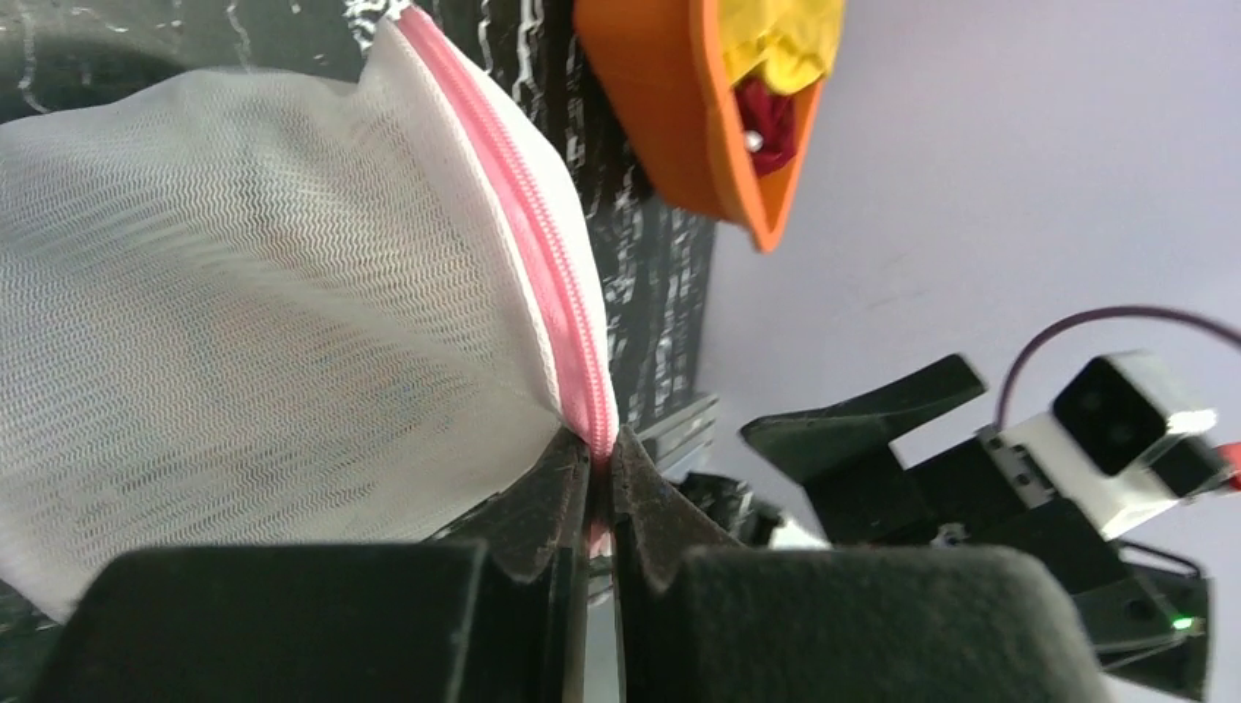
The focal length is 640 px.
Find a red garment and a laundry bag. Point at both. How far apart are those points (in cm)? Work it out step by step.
Red garment: pixel (764, 109), depth ≈ 50.8 cm
Laundry bag: pixel (303, 350), depth ≈ 15.0 cm
Offset across the image ≈ 28.1 cm
Depth offset = 50.8 − 15.0 = 35.8 cm
Total distance = √(offset across the image² + depth offset²) = √(28.1² + 35.8²) = 45.5 cm
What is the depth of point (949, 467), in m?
0.30
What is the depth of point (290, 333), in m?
0.15
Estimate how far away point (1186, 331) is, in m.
0.60
